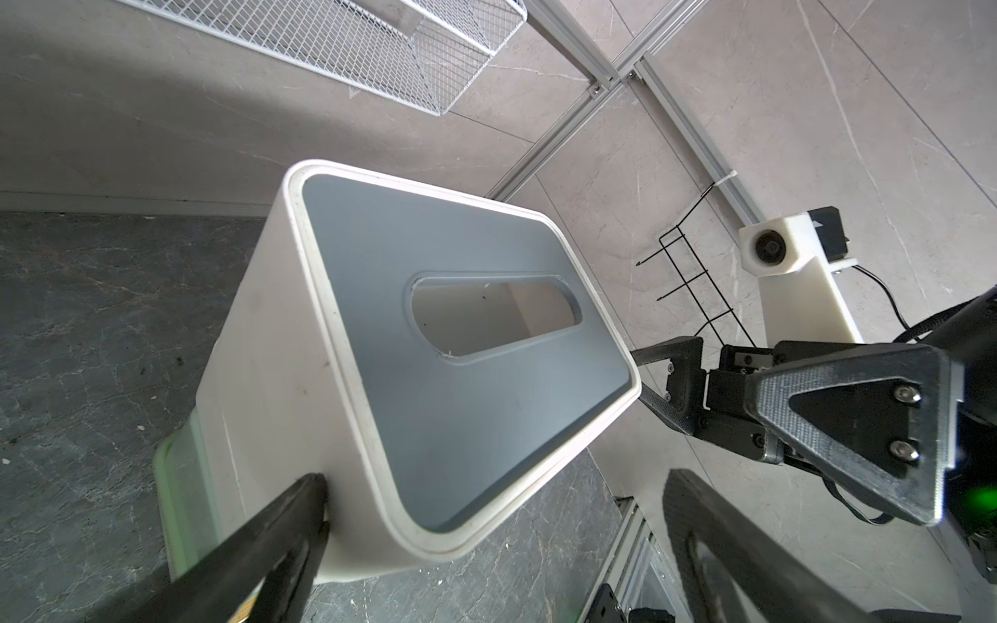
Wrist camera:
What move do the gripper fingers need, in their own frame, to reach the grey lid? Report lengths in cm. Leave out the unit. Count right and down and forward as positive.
-0.8, -0.7, 2.0

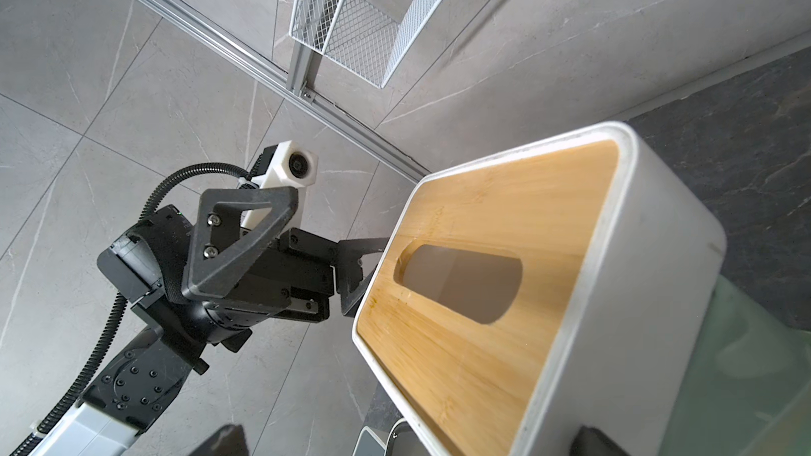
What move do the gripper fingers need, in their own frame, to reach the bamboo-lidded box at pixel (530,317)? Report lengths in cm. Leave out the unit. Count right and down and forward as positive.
3.6, -2.2, 2.5

